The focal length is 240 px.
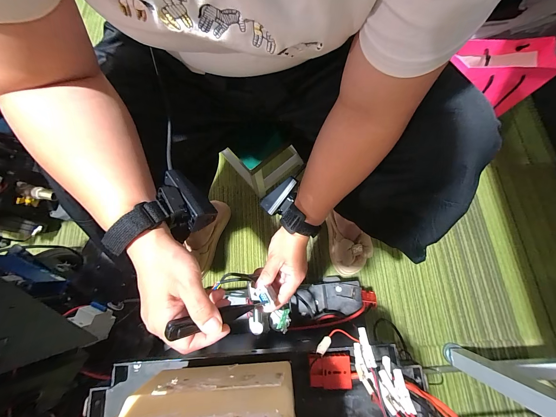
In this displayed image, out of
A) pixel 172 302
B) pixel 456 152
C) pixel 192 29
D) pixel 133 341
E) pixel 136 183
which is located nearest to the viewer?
pixel 192 29

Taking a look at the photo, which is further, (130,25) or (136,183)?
(136,183)

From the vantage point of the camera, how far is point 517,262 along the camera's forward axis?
728 mm

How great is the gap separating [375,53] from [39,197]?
2.806ft

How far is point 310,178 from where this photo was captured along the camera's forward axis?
0.32m

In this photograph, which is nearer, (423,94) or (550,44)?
(423,94)

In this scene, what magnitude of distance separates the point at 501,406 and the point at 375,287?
412mm

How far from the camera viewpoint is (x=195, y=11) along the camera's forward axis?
0.17m

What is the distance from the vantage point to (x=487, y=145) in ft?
0.85

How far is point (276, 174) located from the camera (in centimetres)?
71.2

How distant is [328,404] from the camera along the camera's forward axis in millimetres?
295

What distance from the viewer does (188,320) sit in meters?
0.21

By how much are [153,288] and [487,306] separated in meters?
0.88

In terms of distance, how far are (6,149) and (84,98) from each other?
2.197ft

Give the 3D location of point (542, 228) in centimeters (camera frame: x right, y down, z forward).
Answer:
(82.6, 6.2, 74.8)

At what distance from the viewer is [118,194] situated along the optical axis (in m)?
0.22

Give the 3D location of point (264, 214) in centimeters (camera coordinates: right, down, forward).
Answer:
(-4.4, 1.9, 75.6)

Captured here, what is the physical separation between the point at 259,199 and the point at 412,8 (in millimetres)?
636

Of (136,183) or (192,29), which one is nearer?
(192,29)

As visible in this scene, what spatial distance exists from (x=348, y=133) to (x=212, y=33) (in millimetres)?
161

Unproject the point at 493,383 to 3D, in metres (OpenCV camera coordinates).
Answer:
(0.470, 0.381, 0.520)

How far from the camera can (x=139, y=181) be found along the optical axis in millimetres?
238

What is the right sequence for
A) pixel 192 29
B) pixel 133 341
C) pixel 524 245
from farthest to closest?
pixel 524 245, pixel 133 341, pixel 192 29
